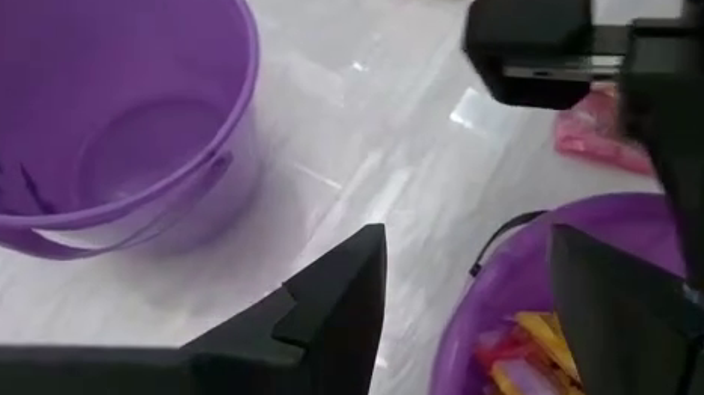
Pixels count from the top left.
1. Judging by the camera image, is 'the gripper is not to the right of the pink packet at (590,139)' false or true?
true
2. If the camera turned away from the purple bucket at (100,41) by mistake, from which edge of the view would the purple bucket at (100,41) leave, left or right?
left
